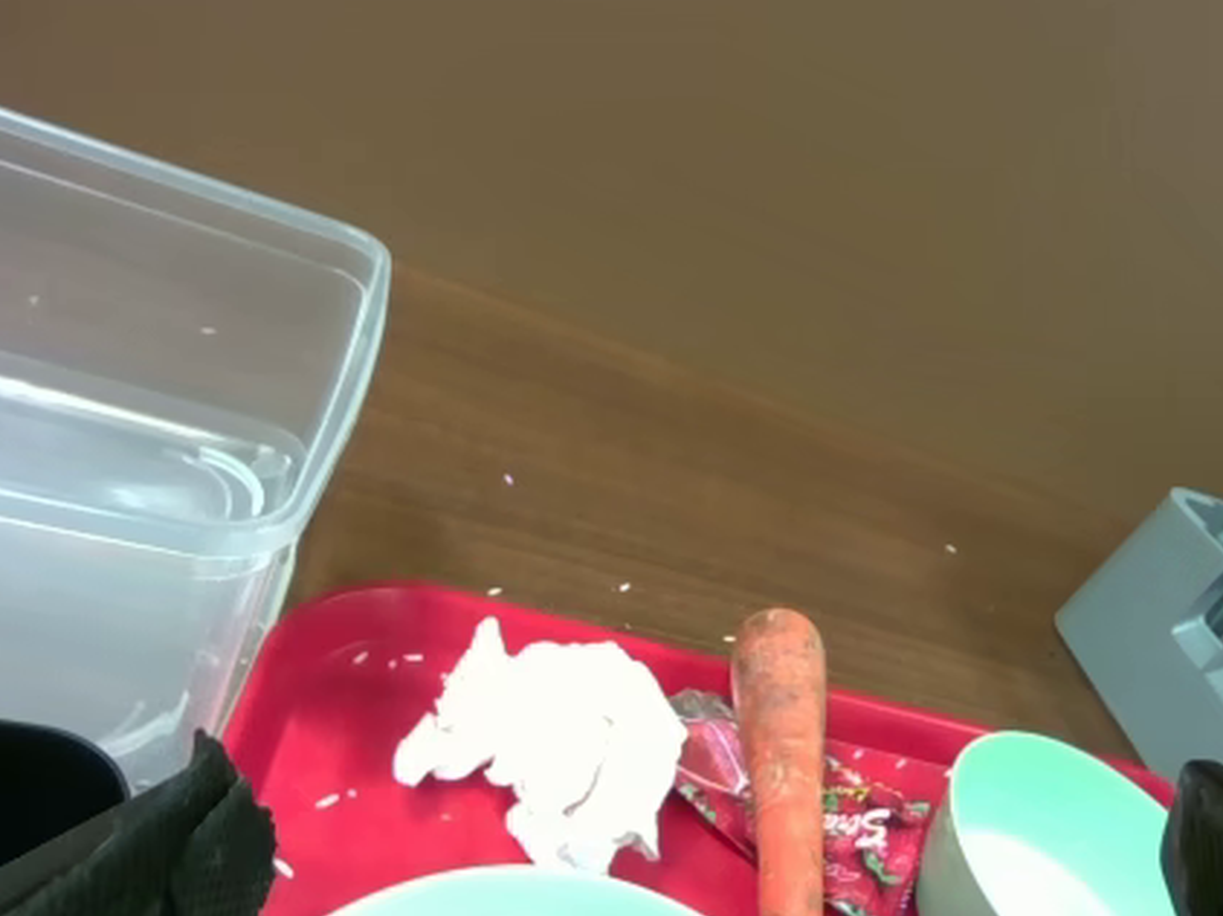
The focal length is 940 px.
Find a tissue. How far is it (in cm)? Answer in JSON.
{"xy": [552, 717], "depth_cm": 28.7}
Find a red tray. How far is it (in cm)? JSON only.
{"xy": [363, 647], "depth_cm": 31.4}
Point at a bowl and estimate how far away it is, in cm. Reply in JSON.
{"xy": [1041, 891], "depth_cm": 35.4}
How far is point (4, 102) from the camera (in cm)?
51.1
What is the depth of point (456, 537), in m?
0.391
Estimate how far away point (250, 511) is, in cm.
34.7
